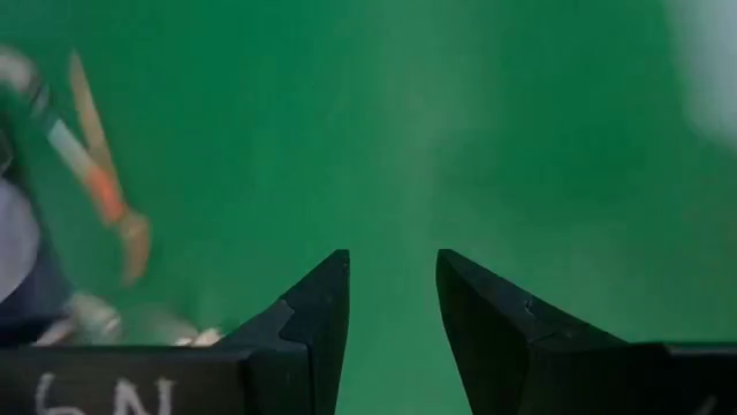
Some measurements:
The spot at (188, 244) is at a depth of 29.6 centimeters.
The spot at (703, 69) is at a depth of 16.1 centimeters.
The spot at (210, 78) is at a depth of 25.8 centimeters.
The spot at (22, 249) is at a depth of 37.0 centimeters.
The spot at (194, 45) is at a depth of 25.8 centimeters.
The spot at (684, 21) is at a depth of 16.1 centimeters.
